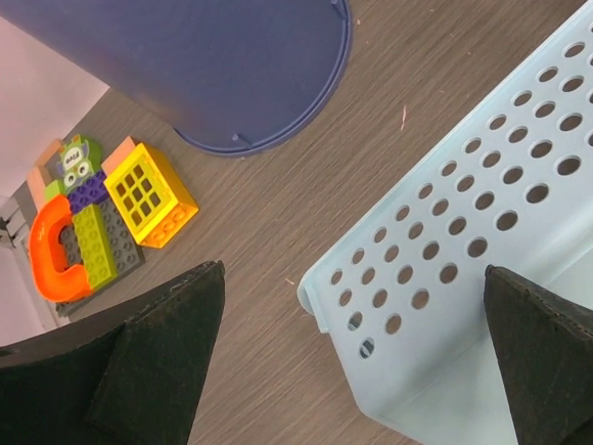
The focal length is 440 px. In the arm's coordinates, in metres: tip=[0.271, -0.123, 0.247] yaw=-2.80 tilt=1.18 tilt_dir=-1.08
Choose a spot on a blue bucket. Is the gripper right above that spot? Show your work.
Blue bucket: at (218, 46)
Spot straight below the gripper: (382, 285)
Offset right in the picture ≈ -0.147 m
Offset up in the picture ≈ 0.198 m
Picture right, in the arm's axes = (cos(yaw), sin(yaw)) = (cos(-2.80), sin(-2.80)) = (-0.942, -0.335)
Picture up, in the arm's axes = (-sin(yaw), cos(yaw)) = (0.335, -0.942)
Move = offset right × picture right + offset up × picture up = -0.147 × (-0.942, -0.335) + 0.198 × (0.335, -0.942) = (0.205, -0.137) m
New position = tip + move = (0.271, -0.123) + (0.205, -0.137) = (0.476, -0.260) m
Distance to move = √(0.205² + (-0.137)²) = 0.247 m
Lined up (within 0.02 m)? 0.247 ≥ 0.02, so no
